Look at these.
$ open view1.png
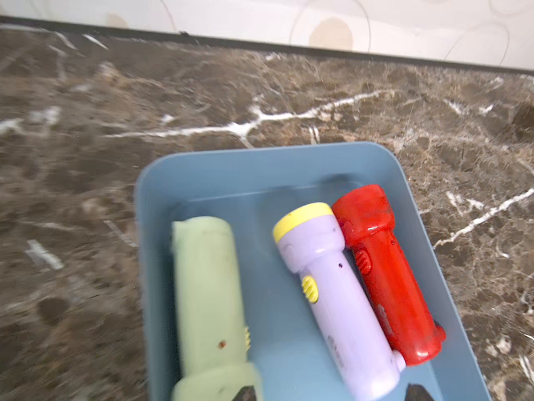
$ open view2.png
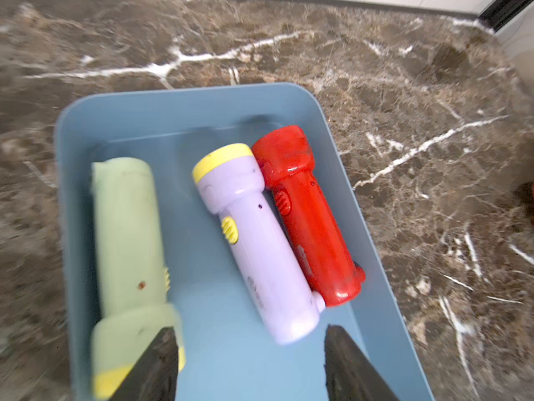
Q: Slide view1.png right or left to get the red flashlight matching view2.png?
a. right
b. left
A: b
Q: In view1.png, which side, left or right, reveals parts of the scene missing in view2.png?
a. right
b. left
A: b
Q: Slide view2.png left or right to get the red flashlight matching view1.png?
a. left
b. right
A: b
